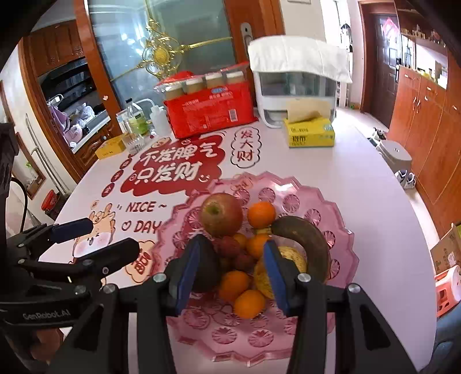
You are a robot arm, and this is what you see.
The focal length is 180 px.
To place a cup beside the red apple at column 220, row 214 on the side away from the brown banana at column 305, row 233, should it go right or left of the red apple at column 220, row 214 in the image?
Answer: left
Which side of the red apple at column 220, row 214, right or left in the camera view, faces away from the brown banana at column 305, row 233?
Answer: left
